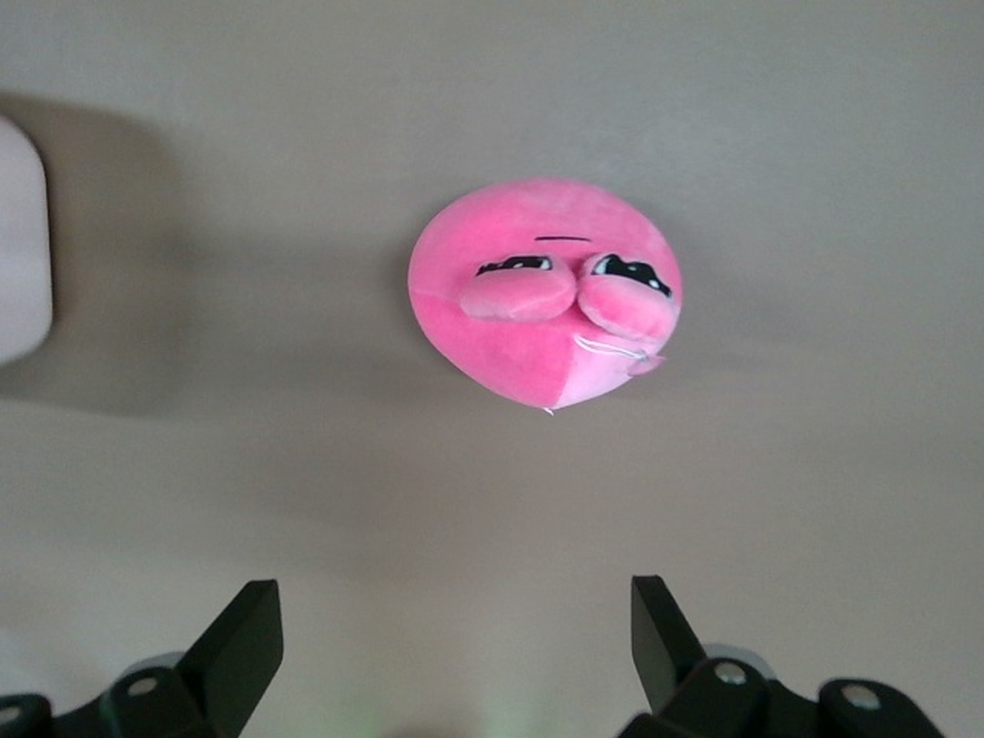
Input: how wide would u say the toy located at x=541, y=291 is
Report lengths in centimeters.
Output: Best guess: 17 centimeters.
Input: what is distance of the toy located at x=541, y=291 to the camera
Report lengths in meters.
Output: Roughly 0.30 meters from the viewpoint.
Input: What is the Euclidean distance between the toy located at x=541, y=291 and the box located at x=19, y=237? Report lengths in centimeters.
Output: It's about 42 centimeters.
